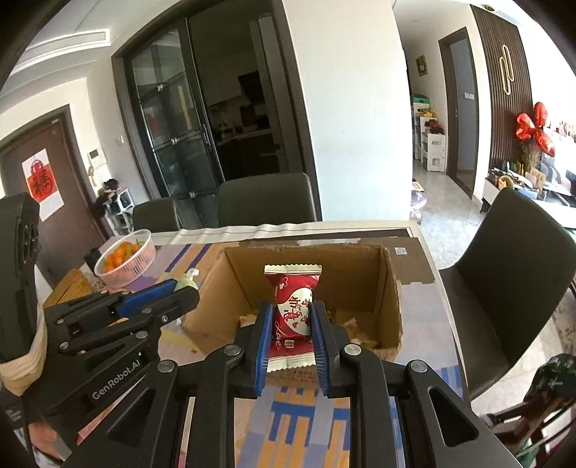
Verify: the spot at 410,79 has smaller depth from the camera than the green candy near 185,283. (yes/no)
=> No.
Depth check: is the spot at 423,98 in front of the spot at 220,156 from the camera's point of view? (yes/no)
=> No.
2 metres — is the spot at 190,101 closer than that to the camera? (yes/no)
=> Yes.
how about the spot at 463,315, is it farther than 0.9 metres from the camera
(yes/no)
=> No.
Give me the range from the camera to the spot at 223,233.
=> Roughly 0.70 metres.
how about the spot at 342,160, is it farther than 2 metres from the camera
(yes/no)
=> No.
